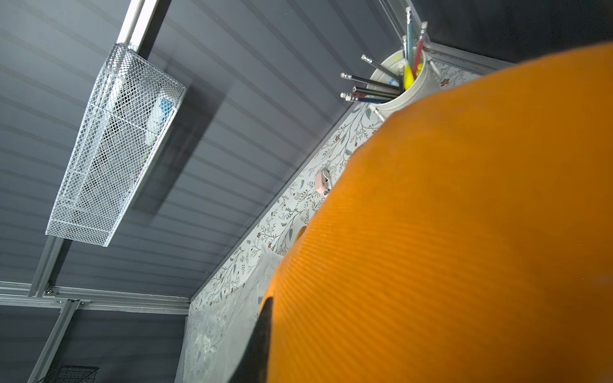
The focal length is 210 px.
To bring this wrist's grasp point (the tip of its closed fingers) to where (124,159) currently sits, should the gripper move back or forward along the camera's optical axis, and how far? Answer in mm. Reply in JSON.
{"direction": "forward", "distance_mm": 314}

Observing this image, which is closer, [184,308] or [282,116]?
[282,116]

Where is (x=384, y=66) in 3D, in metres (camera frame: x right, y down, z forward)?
(0.150, -0.193, 0.366)

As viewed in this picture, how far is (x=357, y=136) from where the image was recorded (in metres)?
0.509

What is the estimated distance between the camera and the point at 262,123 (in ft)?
1.797

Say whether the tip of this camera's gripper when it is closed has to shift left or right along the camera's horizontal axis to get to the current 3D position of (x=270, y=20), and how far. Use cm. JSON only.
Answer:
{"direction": "left", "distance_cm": 5.3}

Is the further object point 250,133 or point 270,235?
point 270,235

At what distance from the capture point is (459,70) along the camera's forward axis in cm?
37.8

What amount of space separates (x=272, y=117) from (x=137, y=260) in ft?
2.098

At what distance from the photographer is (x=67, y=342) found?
2.126 ft

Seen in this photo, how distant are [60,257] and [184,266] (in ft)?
1.100

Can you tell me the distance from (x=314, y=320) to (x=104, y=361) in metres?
0.983

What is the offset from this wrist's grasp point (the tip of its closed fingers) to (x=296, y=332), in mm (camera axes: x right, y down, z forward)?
(-1, -9, -29)

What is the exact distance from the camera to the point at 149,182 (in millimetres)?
565

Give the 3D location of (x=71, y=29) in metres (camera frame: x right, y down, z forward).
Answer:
(-0.383, -0.250, 0.362)

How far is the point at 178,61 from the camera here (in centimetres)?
42.7

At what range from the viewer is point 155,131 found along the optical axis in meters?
0.393

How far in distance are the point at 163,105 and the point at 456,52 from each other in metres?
0.550

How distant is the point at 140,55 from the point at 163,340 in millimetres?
897

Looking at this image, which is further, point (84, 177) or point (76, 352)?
point (76, 352)

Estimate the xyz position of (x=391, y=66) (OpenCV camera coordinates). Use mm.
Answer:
(160, -191, 361)

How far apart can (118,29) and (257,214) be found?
52.9cm

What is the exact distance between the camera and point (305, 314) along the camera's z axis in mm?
68

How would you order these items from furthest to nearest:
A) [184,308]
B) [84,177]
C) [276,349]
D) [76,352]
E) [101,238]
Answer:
[184,308] > [76,352] > [101,238] > [84,177] > [276,349]

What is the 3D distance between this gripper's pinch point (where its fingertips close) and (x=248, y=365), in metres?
0.037

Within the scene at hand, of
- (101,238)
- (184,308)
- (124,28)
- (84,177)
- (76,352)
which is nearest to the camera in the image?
(124,28)

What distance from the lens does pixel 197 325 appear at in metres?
0.767
